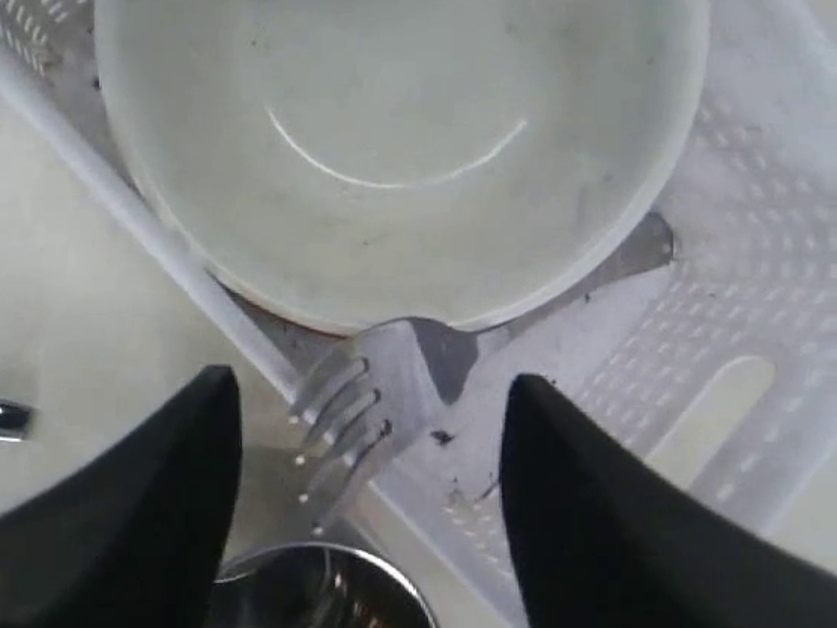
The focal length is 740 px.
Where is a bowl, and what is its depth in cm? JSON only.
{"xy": [410, 110], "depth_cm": 21.0}
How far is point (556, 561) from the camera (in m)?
0.093
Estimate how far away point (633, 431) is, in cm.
23.2
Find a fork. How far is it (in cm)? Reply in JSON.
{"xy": [383, 383], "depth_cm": 15.8}
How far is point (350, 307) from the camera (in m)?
0.176
